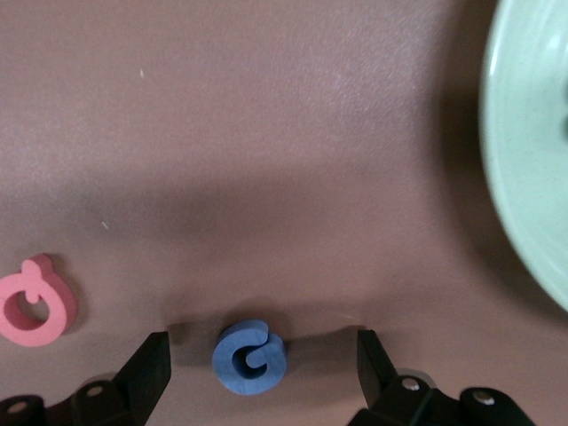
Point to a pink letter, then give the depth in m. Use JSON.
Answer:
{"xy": [35, 301], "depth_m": 0.139}

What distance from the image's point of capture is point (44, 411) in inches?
4.04

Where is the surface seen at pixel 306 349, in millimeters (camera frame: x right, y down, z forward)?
(9, 59, 151)

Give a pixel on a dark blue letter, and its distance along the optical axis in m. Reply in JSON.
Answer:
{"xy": [248, 357], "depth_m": 0.145}

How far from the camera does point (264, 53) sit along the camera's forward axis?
0.126m

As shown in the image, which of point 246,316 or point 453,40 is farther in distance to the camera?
point 246,316

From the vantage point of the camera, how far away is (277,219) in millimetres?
139

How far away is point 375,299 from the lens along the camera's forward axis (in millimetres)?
146

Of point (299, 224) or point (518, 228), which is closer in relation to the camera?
point (518, 228)

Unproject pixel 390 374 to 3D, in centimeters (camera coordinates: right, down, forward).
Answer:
(3.5, 5.4, 11.5)

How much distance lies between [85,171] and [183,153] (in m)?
0.040

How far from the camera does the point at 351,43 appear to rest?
0.411ft

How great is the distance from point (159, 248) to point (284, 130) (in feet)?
0.229

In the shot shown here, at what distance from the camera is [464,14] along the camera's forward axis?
0.122 meters

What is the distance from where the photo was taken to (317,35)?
125mm

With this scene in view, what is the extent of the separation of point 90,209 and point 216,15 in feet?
0.296

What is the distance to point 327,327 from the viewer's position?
0.149 meters
